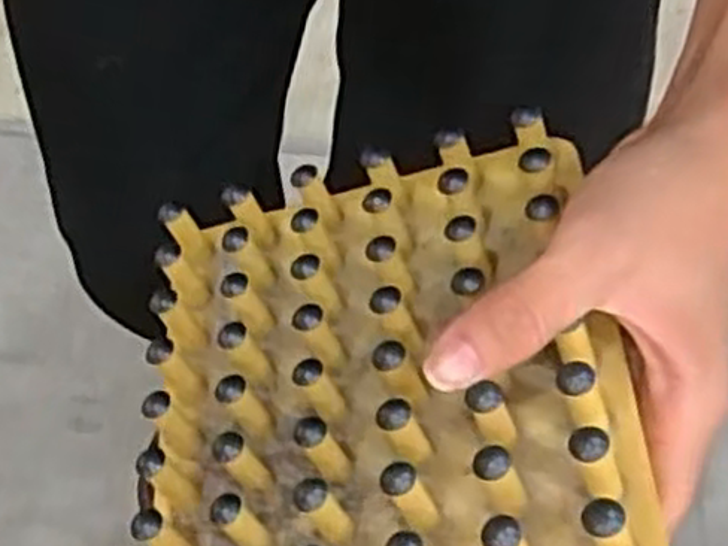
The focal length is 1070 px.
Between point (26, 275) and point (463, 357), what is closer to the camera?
point (463, 357)

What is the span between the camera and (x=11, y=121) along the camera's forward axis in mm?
1259

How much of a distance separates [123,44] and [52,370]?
68.1cm

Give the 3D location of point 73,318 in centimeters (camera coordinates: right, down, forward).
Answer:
(-32.8, 5.1, 119.1)

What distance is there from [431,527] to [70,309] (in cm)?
93.8

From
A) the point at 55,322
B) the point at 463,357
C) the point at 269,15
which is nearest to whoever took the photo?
the point at 463,357

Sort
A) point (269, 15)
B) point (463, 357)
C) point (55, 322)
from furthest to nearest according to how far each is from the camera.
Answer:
point (55, 322) > point (269, 15) > point (463, 357)

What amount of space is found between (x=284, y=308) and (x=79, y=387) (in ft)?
2.692

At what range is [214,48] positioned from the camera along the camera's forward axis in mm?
554

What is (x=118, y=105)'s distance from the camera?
576 millimetres

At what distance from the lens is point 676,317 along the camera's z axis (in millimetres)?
326

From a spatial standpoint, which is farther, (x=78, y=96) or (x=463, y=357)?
(x=78, y=96)

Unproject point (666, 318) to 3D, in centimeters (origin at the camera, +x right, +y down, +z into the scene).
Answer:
(8.8, 1.4, 32.5)

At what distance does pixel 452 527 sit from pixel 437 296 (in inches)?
3.38

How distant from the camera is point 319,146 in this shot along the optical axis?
0.642 metres

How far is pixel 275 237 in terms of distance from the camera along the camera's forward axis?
415 mm

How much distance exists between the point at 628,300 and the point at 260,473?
0.418ft

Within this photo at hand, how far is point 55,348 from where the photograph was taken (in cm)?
117.3

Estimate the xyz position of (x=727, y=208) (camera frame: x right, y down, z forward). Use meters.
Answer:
(0.110, -0.020, 0.340)

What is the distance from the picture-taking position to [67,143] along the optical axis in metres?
0.605

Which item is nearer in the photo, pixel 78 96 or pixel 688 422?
pixel 688 422

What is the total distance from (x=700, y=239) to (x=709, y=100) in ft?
0.157

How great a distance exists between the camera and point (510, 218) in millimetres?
390
